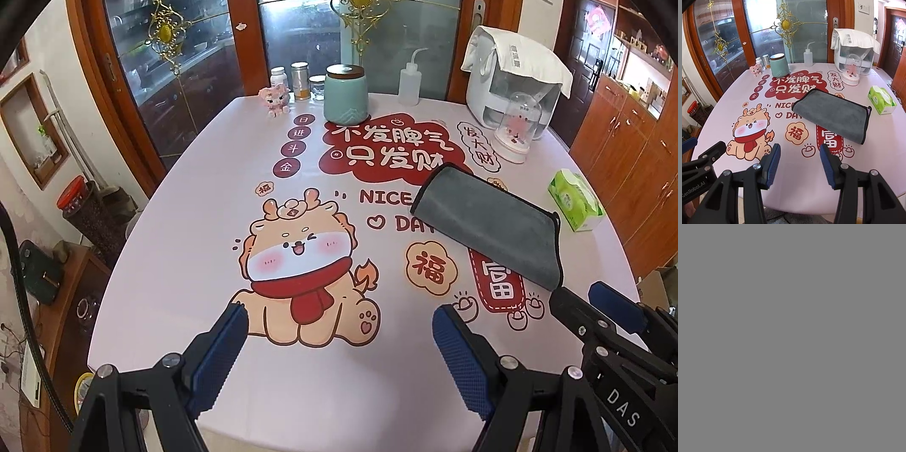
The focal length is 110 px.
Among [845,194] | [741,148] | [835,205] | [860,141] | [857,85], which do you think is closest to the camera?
[845,194]

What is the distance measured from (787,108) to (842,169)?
393 millimetres

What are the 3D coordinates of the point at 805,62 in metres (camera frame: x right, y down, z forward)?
(0.082, -0.356, 0.697)

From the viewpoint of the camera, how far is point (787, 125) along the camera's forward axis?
395 millimetres

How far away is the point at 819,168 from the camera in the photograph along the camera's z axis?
0.897 feet

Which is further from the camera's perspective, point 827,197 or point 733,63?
point 733,63

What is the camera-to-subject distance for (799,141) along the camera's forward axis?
34.3 cm

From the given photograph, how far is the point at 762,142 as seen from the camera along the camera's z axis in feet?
1.168

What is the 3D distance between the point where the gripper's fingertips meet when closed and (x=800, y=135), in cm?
23.4

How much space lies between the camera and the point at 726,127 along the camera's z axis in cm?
42.9

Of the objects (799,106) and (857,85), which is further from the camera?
(857,85)

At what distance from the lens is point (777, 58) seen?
21.75 inches

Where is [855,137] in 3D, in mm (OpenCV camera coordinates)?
(203, 82, 296)

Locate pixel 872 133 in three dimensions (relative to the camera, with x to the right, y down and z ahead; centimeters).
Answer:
(29.8, 7.7, 31.3)

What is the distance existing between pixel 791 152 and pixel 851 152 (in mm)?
197

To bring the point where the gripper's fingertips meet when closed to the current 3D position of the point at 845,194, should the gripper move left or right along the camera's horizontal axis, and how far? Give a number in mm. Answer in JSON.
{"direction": "right", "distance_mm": 24}

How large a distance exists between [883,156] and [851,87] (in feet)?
1.271

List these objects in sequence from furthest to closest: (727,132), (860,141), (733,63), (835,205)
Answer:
(733,63) → (727,132) → (860,141) → (835,205)

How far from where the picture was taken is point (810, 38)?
2.126 feet

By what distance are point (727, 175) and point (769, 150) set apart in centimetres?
28.6

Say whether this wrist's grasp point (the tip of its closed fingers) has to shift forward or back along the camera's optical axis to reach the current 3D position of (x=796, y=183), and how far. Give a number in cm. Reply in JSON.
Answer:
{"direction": "forward", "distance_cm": 12.6}

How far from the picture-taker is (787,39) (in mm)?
664

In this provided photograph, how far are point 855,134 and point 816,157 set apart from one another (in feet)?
0.491

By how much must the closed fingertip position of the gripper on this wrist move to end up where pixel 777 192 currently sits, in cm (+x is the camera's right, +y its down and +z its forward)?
(-5.9, 18.6, 11.1)

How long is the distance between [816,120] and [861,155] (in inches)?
7.98

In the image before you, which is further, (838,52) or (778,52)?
(778,52)

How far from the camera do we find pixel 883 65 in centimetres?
213.1
